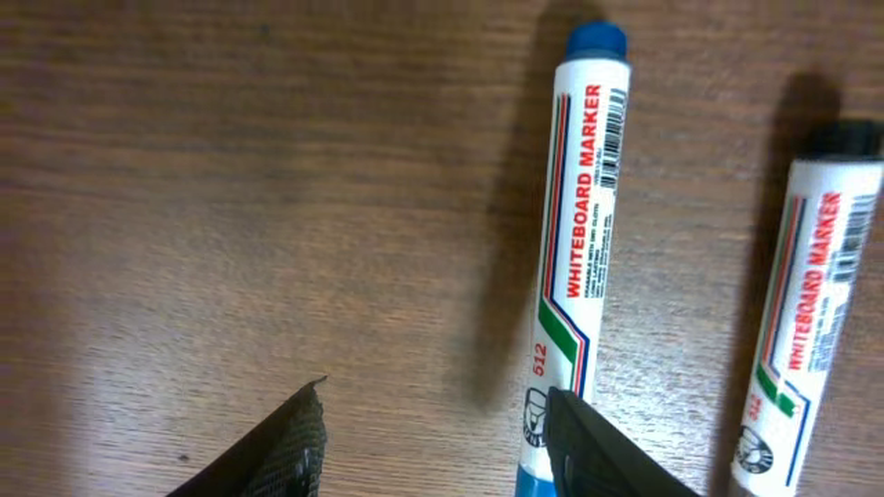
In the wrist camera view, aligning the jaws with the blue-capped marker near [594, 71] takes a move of 33 mm right and 66 mm up.
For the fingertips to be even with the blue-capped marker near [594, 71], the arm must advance 31 mm.
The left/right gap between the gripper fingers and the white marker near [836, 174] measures 87 mm right.
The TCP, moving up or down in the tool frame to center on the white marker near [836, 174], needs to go 45 mm up.
